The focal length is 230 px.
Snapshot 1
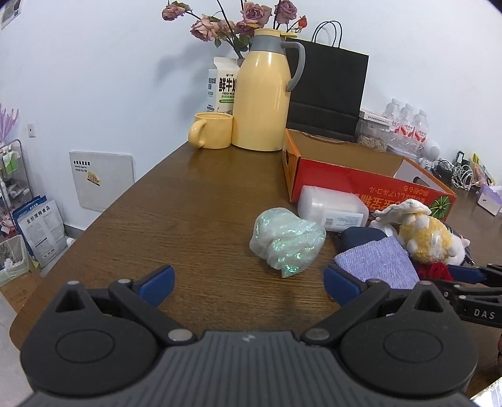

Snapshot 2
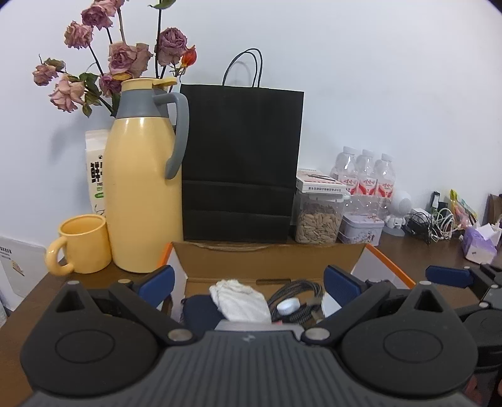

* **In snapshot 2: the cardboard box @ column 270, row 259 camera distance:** 35.3 centimetres.
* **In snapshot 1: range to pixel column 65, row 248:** 111.6 centimetres.
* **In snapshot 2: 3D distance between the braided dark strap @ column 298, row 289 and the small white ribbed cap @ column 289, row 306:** 3.0 centimetres.
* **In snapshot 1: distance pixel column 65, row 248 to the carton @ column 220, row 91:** 133.1 centimetres.
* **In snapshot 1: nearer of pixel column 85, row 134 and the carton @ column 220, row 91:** The carton @ column 220, row 91.
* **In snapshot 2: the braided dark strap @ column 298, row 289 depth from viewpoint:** 28.1 centimetres.
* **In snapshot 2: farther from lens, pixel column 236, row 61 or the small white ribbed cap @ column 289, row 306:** Pixel column 236, row 61.
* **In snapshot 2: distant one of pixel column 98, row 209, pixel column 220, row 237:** Pixel column 220, row 237.
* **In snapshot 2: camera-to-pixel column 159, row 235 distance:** 35.0 centimetres.
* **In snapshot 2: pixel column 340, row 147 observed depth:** 58.0 centimetres.
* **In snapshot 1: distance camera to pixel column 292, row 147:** 36.4 centimetres.
